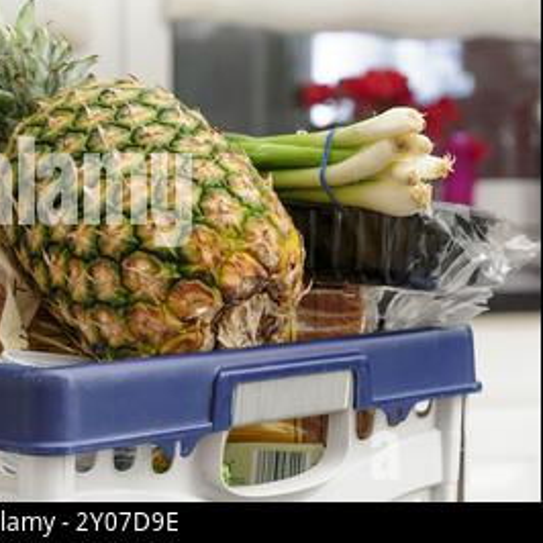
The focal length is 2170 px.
Q1. Estimate the distance that separates point (211,448) and the bunch of spring onion at (356,164).
A1. About 193mm

Q2. What's the camera's distance to the pineapple at (115,123)?
A2. About 1146mm

Q3. Using depth, how far is point (27,258) from the pineapple at (115,123)?
A3. About 85mm

